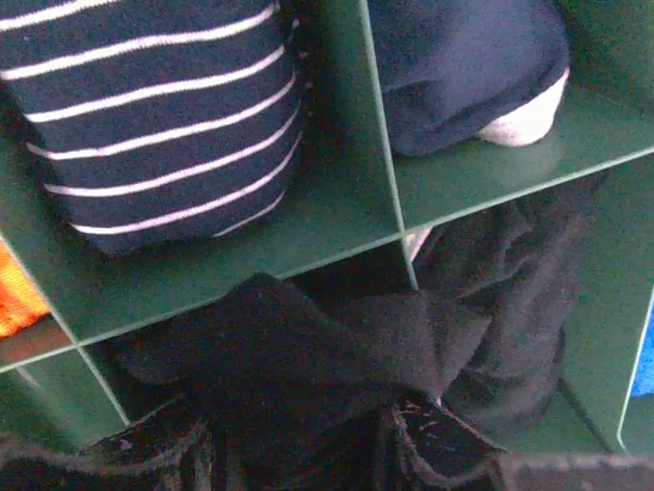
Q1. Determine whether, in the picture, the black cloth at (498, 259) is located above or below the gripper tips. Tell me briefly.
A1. The black cloth at (498, 259) appears above the gripper tips in the picture.

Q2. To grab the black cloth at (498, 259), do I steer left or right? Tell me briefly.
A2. From what I can see, right.

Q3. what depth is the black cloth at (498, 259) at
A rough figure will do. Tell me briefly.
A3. Looks like 106 mm.

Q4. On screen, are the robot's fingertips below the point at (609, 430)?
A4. No.

